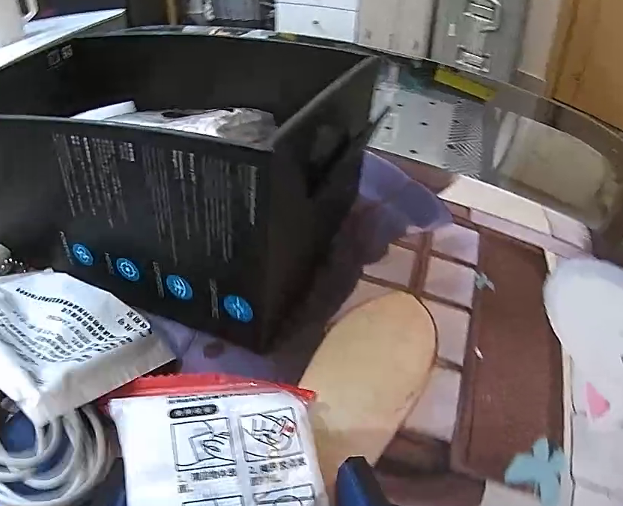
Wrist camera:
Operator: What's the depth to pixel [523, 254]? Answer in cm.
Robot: Roughly 21.1 centimetres
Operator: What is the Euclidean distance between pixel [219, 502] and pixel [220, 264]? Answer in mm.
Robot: Roughly 64 millimetres
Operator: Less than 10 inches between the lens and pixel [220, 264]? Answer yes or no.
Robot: Yes
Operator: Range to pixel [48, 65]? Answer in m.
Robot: Roughly 0.207 metres
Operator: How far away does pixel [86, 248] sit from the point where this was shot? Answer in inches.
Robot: Roughly 5.8 inches
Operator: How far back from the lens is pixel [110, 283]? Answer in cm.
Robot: Roughly 15.4 centimetres
